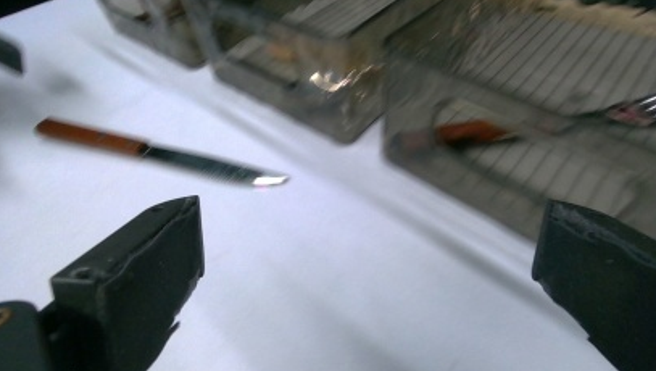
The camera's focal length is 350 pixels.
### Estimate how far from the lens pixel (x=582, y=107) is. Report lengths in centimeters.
23.2cm

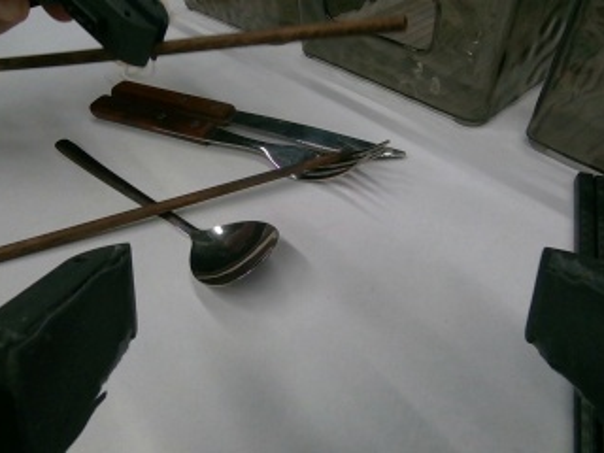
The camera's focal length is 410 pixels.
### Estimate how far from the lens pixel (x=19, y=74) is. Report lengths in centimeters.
33.4cm

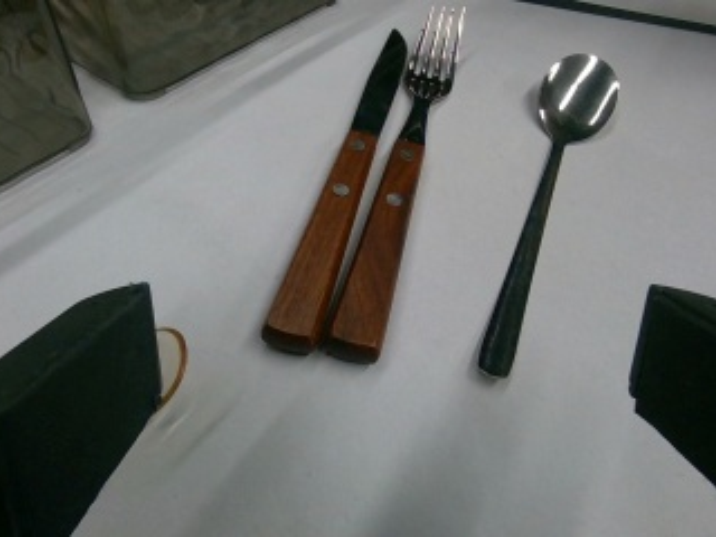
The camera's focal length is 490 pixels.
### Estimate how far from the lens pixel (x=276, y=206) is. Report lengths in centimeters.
17.5cm

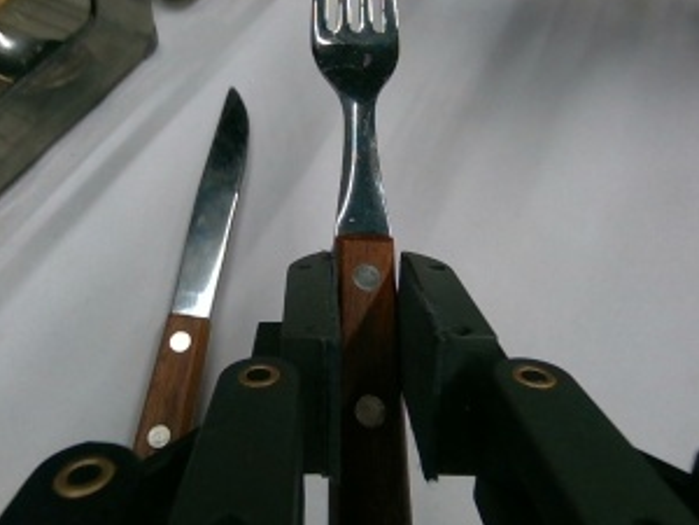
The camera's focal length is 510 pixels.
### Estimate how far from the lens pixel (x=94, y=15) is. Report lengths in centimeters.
17.8cm

